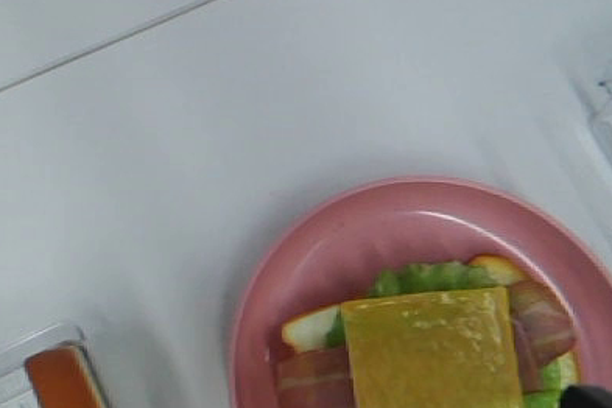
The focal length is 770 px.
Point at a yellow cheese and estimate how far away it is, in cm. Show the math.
Pixel: (433, 362)
Edges: (356, 398), (516, 373)
Span in the image = sqrt((516 - 356)^2 + (398 - 373)^2) = 162 px
True span ≈ 7.8 cm
Depth = focal length * true span / span in the image = 770 * 7.8 / 162 = 37.1 cm
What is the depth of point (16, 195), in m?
0.434
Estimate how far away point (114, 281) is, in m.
0.424
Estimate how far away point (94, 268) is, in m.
0.425
